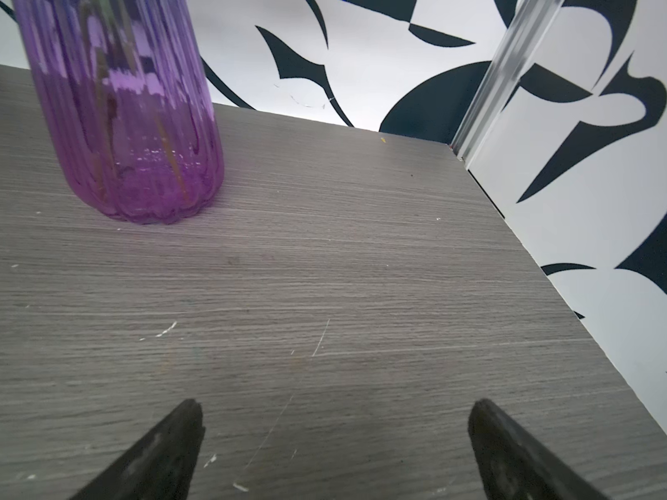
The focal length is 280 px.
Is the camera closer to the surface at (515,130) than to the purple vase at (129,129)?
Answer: Nope
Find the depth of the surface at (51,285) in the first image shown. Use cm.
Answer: 17.1
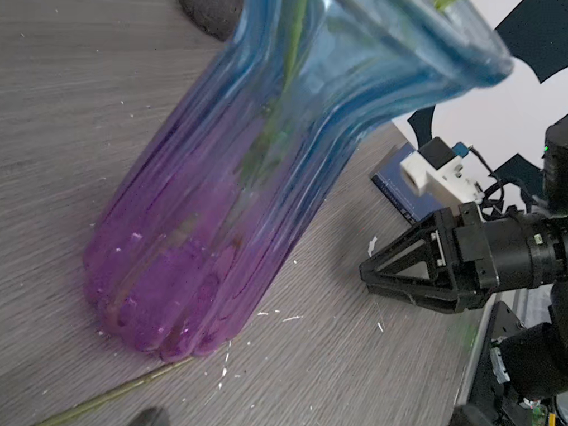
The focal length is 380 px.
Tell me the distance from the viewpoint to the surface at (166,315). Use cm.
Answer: 19.4
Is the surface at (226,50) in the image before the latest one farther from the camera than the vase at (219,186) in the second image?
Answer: Yep
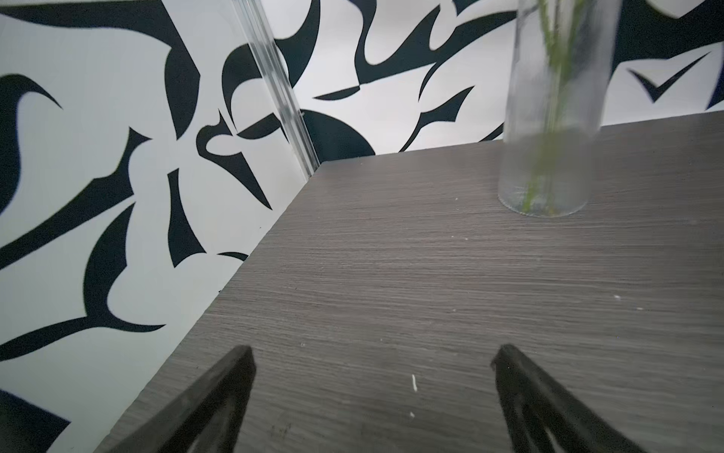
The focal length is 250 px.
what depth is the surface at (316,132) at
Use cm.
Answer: 57.3
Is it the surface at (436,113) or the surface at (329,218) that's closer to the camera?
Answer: surface at (329,218)
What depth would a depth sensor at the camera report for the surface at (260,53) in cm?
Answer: 48.2
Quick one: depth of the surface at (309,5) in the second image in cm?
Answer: 9.8
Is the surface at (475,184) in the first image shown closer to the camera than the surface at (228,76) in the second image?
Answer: Nope
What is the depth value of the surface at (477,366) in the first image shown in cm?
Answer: 20.0
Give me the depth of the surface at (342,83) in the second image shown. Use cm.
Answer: 11.4
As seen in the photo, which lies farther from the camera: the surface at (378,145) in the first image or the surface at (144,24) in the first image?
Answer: surface at (378,145) in the first image
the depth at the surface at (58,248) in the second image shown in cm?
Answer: 23.3
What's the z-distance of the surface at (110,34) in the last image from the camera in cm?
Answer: 28.5
